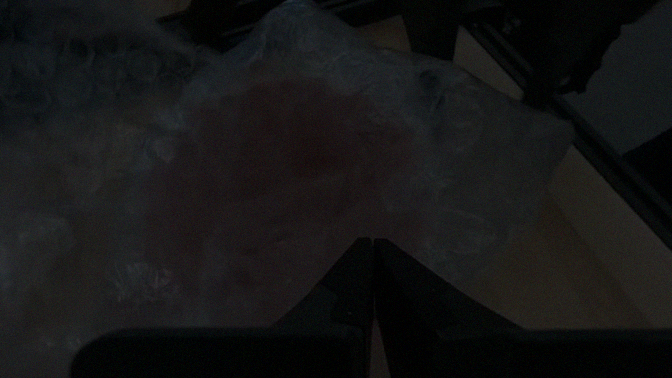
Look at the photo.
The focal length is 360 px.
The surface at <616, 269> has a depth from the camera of 187 mm.
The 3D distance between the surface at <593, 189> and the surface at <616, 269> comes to 51 mm.
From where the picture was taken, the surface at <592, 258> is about 192 mm away.
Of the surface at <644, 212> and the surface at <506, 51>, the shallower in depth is the surface at <644, 212>.
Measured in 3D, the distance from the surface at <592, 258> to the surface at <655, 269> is 30 mm.
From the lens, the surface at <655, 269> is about 184 mm away.
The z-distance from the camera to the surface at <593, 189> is 214 mm.
